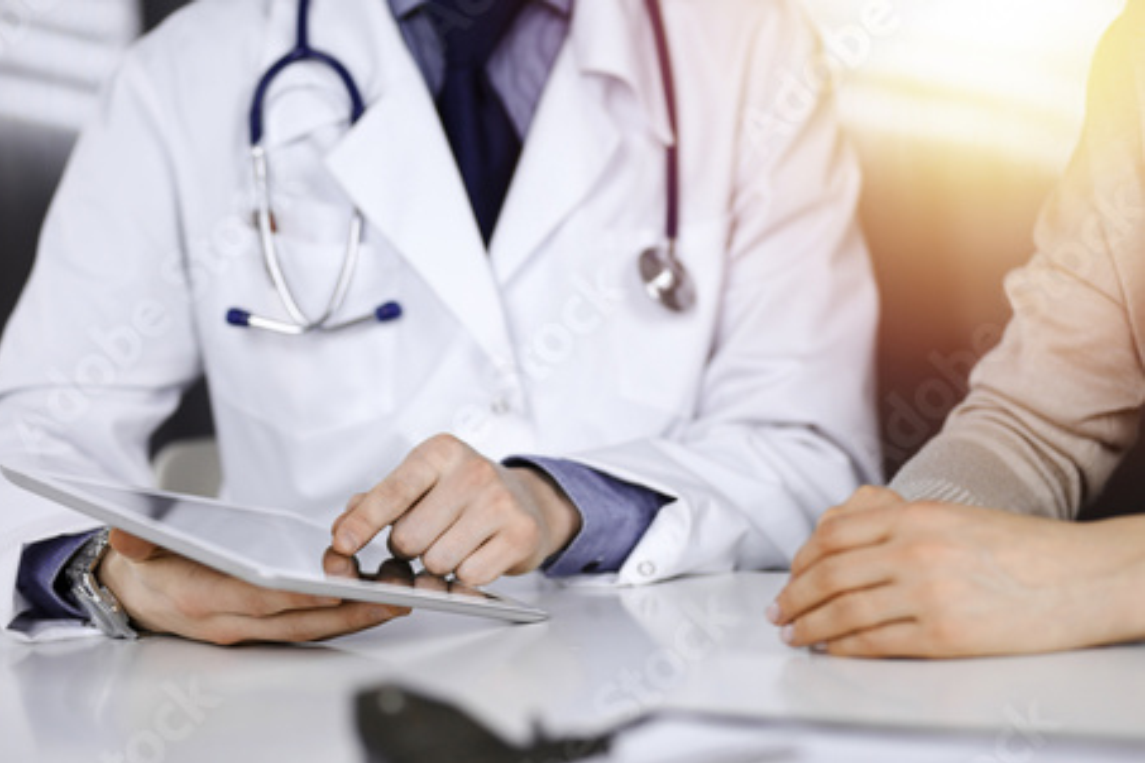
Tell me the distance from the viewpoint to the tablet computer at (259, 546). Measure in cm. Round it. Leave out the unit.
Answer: 85
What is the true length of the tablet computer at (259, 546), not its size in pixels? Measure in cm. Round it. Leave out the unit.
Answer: 24
